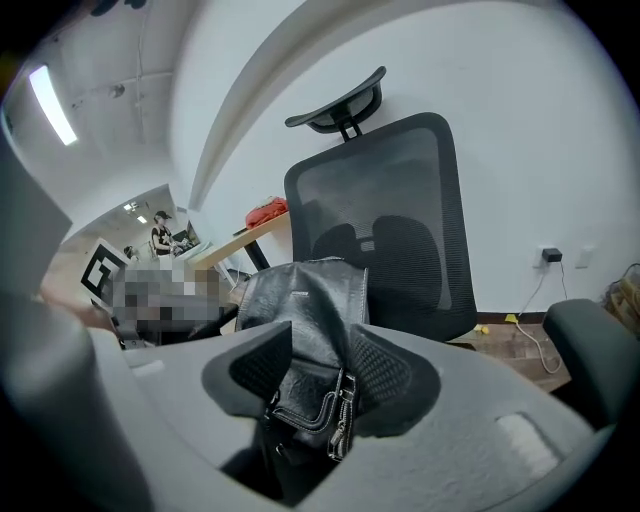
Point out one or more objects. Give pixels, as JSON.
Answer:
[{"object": "bag", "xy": [299, 299]}]

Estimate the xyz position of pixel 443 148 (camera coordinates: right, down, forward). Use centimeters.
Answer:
(28.2, -24.1, 24.6)

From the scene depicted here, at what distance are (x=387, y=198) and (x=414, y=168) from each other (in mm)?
101

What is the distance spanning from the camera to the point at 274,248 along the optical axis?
1.17m

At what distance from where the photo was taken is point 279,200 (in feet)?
2.03

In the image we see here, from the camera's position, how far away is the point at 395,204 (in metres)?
0.32

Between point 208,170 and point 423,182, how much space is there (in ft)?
6.16

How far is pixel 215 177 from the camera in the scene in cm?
126.7

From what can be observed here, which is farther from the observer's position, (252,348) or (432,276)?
(432,276)

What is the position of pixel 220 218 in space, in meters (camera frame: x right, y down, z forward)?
(-1.257, -0.440, 1.675)

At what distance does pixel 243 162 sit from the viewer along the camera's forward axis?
0.91 meters

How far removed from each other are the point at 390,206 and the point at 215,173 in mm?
1665

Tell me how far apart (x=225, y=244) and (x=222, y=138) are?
1.08 m

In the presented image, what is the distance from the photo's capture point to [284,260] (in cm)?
116.3

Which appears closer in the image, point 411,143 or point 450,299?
point 450,299

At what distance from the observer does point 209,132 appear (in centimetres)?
72.6

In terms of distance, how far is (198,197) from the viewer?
1862 mm
